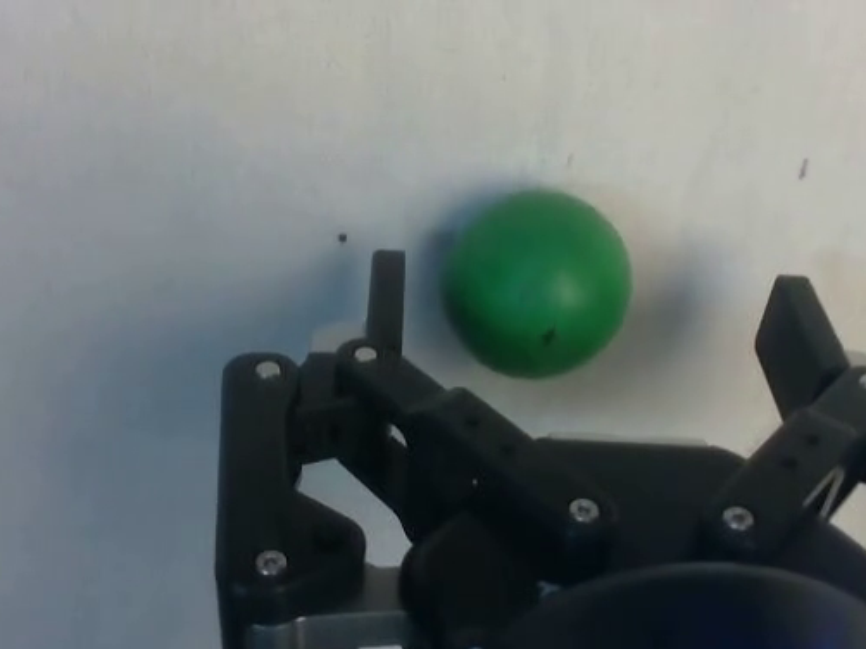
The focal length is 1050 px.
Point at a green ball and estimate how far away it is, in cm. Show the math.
Pixel: (535, 283)
Opposite edges: (466, 345), (610, 224)
Size in the image = sqrt((610 - 466)**2 + (345 - 224)**2) = 188 px
True size ~ 4.2 cm
Depth = focal length * true size / size in the image = 1050 * 4.2 / 188 = 23.5 cm
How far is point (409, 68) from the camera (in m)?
0.235
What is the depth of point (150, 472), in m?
0.298
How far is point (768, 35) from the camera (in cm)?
23.7
